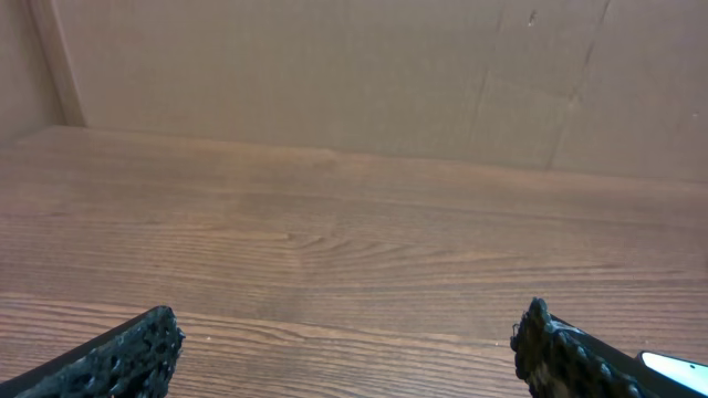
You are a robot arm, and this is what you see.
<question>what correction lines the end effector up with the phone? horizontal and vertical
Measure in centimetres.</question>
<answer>25.8 to the right, then 16.9 down</answer>
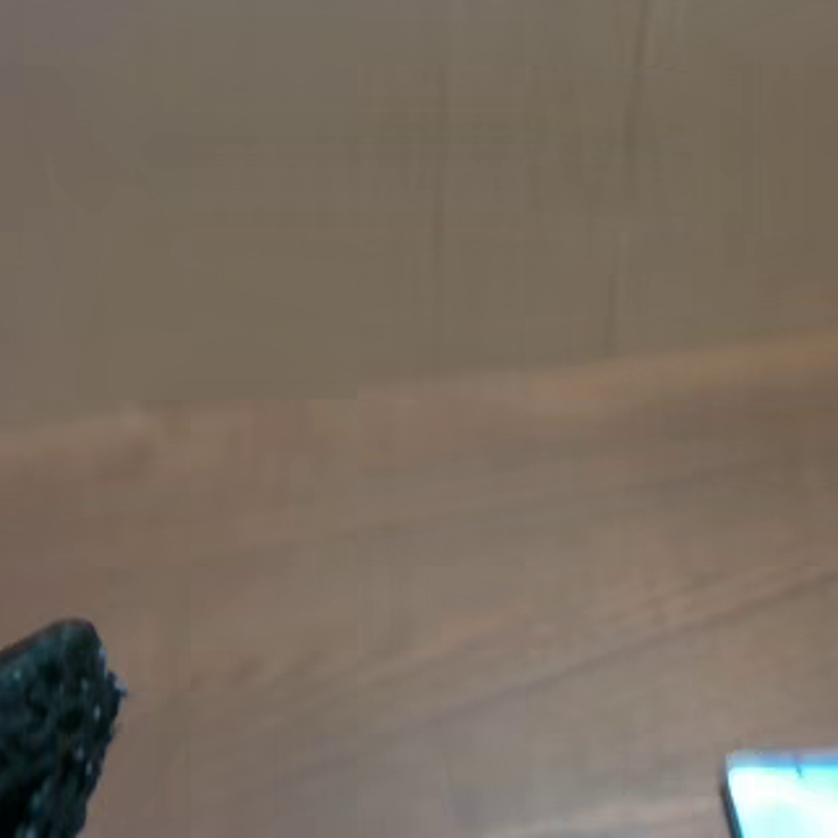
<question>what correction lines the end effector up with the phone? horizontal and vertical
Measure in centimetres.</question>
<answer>12.9 to the right, then 28.2 down</answer>
